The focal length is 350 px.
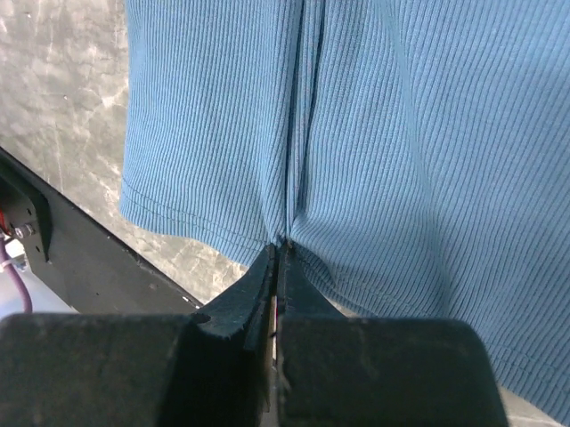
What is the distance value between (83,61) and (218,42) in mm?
100

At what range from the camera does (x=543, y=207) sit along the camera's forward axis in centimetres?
9.4

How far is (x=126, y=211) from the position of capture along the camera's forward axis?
0.168m

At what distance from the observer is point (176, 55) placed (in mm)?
133

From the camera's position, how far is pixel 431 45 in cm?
9.3

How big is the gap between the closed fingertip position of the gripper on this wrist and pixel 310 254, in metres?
0.017

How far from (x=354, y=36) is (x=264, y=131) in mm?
44

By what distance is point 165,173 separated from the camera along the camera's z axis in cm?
15.1

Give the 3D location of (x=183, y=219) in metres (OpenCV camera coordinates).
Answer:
(-0.049, 0.003, 0.157)

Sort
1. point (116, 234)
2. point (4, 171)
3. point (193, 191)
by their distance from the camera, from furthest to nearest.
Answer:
1. point (4, 171)
2. point (116, 234)
3. point (193, 191)

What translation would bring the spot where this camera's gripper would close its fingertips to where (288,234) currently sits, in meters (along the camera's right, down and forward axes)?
(0.004, -0.010, -0.011)

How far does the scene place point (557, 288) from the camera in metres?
0.099

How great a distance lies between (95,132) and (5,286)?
334mm

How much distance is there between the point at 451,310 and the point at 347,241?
1.67 inches

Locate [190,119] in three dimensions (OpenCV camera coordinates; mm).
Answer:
(-41, -37, 139)

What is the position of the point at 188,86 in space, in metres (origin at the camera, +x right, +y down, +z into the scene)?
(-0.040, -0.048, 0.135)

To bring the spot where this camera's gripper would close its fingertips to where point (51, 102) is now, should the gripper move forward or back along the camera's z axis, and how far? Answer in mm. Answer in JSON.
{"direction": "forward", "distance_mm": 64}

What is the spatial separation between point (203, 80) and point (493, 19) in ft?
0.312

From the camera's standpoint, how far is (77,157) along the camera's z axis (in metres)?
0.222

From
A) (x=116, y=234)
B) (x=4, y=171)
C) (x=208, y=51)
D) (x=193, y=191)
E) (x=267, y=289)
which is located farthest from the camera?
(x=4, y=171)

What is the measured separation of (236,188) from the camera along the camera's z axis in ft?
0.465

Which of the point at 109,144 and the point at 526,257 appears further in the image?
the point at 109,144

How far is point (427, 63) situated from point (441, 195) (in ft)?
0.125

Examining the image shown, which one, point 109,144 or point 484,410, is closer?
point 484,410

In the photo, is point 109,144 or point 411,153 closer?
point 411,153

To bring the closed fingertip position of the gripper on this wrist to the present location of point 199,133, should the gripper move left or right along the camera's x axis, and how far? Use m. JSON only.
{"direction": "left", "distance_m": 0.032}

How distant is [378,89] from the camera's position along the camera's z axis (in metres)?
0.107
